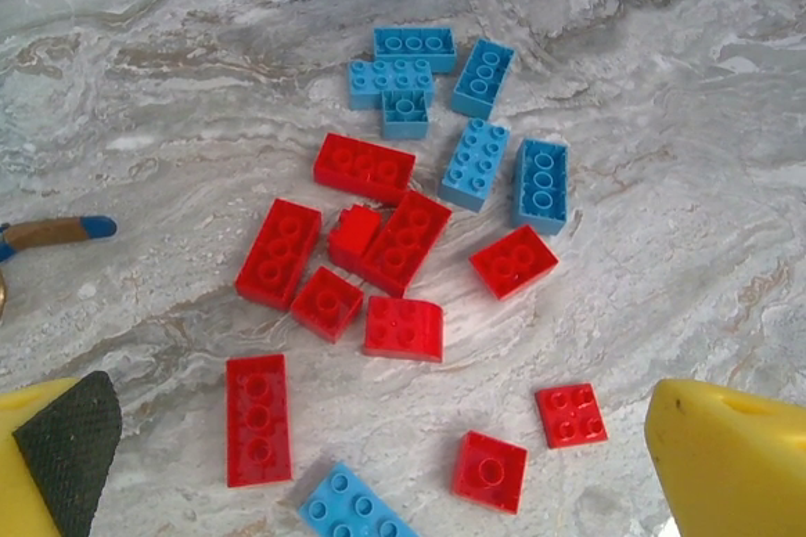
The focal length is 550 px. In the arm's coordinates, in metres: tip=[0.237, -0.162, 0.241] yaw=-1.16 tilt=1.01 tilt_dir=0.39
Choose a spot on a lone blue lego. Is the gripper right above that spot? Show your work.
Lone blue lego: pixel (349, 510)
Spot straight below the gripper: (362, 497)
Offset right in the image ≈ -0.006 m
Offset up in the image ≈ -0.005 m
Image right, in the arm's axes = (cos(yaw), sin(yaw)) = (cos(-1.16), sin(-1.16)) = (0.399, -0.917)
Image up, in the arm's axes = (-sin(yaw), cos(yaw)) = (0.917, 0.399)
Move = offset right * image right + offset up * image up = -0.006 * (0.399, -0.917) + (-0.005) * (0.917, 0.399) = (-0.007, 0.004) m
New position = tip + move = (0.237, -0.162) + (-0.007, 0.004) = (0.230, -0.158) m
Distance to move = sqrt((-0.007)^2 + 0.004^2) = 0.008 m
Lined up (within 0.02 m)? 0.008 < 0.02, so yes
